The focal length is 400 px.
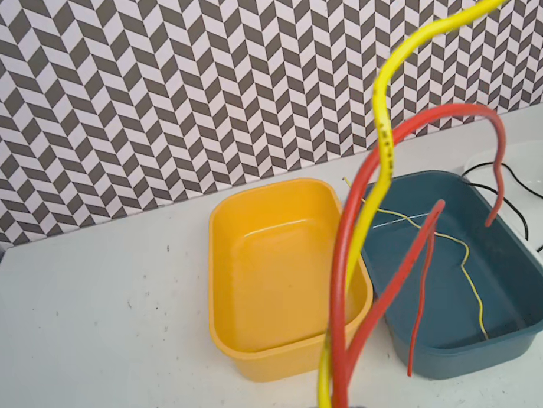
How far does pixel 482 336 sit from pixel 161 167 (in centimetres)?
52.6

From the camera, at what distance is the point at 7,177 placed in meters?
0.65

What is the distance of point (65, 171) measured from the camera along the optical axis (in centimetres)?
66.2

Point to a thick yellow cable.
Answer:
(382,125)

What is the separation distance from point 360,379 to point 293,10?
47.2 cm

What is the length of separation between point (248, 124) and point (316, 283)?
0.29 meters

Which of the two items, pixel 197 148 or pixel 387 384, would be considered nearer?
pixel 387 384

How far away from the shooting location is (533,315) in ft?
1.25

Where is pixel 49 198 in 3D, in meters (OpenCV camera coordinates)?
(-0.344, -0.005, 0.681)

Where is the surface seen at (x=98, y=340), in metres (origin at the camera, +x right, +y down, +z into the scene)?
(-0.204, 0.157, 0.512)

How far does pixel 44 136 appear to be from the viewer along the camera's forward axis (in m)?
0.63

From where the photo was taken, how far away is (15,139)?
0.63 meters

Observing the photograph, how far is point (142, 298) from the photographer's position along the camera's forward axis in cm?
55.1

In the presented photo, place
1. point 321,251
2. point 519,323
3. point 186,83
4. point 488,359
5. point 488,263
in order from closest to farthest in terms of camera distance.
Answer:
point 488,359 → point 519,323 → point 488,263 → point 321,251 → point 186,83

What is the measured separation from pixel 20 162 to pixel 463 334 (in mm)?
649

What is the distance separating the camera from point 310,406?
1.273ft

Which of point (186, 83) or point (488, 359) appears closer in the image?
point (488, 359)

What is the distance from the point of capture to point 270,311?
1.586 ft
